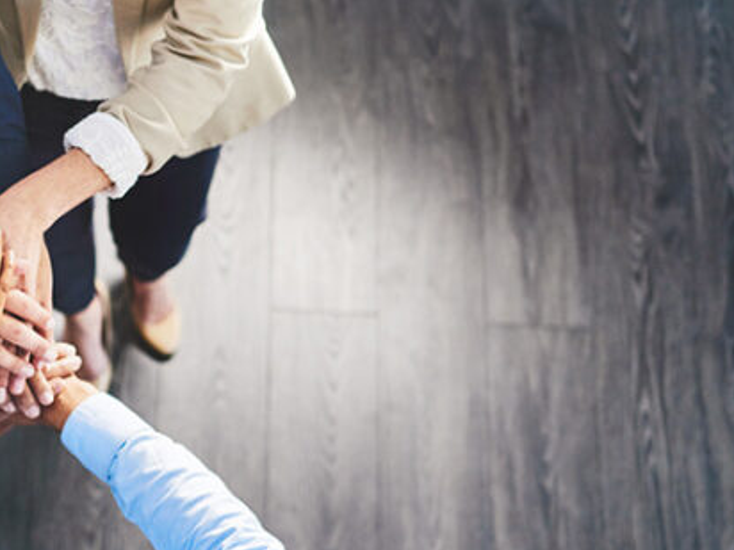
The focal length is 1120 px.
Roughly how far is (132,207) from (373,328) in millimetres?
651

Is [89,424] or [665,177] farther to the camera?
[665,177]

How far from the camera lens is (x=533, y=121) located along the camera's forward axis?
2.61 metres

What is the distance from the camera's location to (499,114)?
2.60m

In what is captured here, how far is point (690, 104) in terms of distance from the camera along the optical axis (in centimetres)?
268

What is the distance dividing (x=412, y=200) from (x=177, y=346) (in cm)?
61

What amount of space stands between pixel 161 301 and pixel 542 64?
41.8 inches

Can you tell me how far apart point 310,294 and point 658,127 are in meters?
0.90

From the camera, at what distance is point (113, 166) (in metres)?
1.49

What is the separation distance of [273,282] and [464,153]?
0.53 metres

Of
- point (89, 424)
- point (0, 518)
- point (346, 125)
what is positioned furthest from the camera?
point (346, 125)

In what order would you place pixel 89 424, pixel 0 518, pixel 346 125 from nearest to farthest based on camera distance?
pixel 89 424, pixel 0 518, pixel 346 125

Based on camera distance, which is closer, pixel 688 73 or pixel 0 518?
pixel 0 518

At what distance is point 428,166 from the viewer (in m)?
2.54

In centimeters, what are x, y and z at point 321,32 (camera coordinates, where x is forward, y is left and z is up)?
(258, 11, 56)

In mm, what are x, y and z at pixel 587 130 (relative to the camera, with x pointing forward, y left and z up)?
(2628, -490, 331)

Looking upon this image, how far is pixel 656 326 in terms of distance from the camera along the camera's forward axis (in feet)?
8.26

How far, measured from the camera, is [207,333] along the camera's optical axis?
7.72 ft

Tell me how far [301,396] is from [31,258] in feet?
3.14

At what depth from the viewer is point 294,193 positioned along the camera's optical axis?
2467mm

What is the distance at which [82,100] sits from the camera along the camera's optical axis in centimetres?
174

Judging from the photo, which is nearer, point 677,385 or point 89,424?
point 89,424

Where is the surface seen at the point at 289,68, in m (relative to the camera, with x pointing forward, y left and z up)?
(2.54, 0.18, 0.47)
